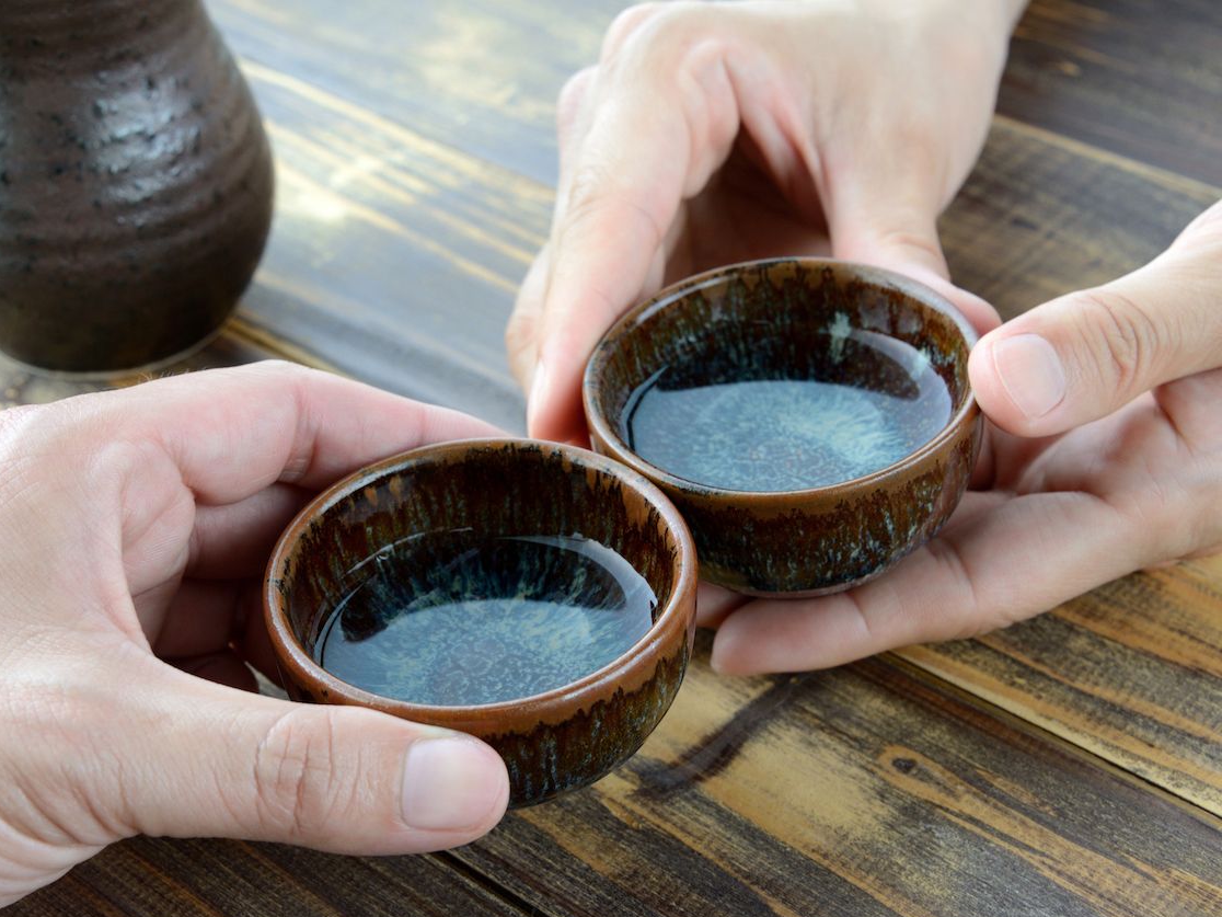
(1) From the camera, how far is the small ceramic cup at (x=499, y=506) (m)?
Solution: Around 0.358 m
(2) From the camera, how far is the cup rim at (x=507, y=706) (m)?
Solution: Around 0.302 m
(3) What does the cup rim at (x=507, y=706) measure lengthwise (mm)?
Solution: Around 60 mm
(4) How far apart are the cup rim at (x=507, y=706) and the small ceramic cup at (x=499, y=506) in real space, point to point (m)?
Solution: Around 0.062 m
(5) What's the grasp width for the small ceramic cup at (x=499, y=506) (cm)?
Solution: Around 6.2 cm
